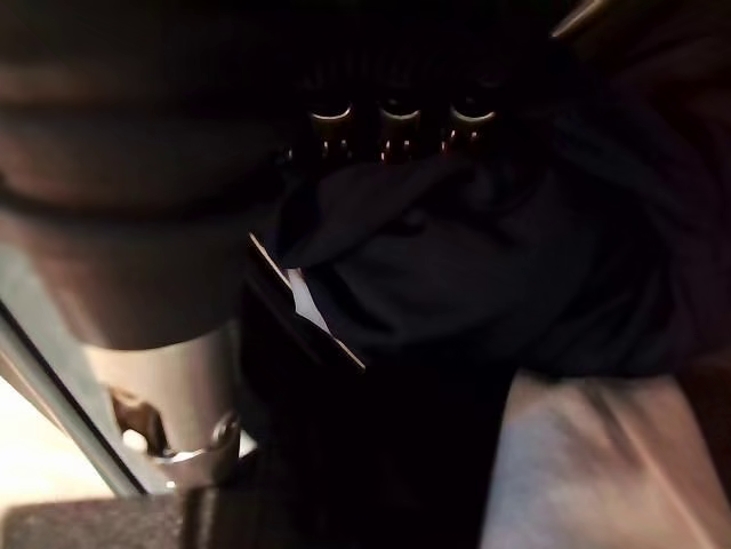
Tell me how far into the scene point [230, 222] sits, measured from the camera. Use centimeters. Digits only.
6.0

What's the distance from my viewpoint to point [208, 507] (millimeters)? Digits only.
66

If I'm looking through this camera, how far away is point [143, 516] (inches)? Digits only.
2.4

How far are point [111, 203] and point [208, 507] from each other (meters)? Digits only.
0.055

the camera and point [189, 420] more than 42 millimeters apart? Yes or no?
yes

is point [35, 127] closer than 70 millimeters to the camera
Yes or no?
yes

